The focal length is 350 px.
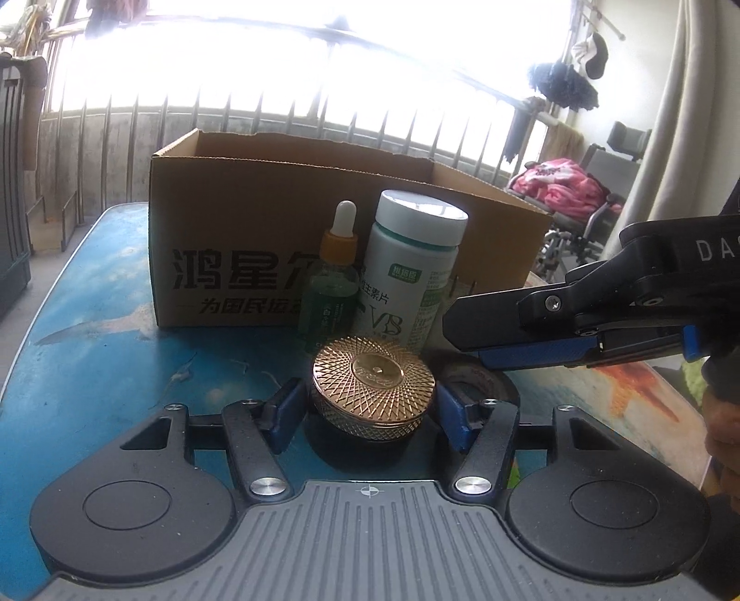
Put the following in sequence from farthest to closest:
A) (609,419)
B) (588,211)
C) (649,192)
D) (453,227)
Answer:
(588,211), (649,192), (609,419), (453,227)

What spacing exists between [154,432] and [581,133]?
7.497 ft

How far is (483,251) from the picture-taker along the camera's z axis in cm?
24.1

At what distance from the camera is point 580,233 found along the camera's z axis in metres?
1.05

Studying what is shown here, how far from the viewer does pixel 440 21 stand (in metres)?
1.25

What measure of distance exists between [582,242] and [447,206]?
1160 millimetres

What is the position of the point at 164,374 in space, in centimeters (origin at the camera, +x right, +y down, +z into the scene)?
(-11.7, 3.7, 17.0)

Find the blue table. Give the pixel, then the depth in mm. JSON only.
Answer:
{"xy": [107, 352], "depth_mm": 168}

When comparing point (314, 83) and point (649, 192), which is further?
point (314, 83)

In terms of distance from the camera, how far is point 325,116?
1.40 metres

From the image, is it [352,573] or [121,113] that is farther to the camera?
[121,113]

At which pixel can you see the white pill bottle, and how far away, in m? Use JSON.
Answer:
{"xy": [412, 272], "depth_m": 0.178}

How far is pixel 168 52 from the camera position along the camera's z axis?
0.99m

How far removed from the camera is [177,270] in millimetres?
168

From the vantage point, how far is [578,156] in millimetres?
1632

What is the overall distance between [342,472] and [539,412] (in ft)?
0.51

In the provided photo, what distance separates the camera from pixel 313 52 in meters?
1.21

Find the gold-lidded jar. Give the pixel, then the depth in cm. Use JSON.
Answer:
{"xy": [373, 383], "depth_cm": 13.0}

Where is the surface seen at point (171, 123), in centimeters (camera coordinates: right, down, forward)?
(-88.1, -83.4, 118.3)

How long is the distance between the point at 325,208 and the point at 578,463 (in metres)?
0.17
